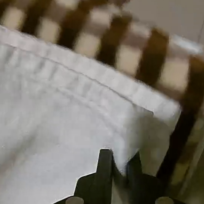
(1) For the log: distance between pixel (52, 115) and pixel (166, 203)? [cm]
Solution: Looks like 9.8 cm.
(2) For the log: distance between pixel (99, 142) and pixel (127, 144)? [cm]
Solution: Looks like 2.1 cm.
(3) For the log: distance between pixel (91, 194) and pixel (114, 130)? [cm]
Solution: Looks like 4.5 cm.
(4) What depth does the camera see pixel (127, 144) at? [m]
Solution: It's roughly 0.118 m from the lens.
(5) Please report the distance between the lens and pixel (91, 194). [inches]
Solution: It's about 3.5 in away.
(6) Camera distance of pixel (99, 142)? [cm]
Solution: Depth: 13.4 cm.
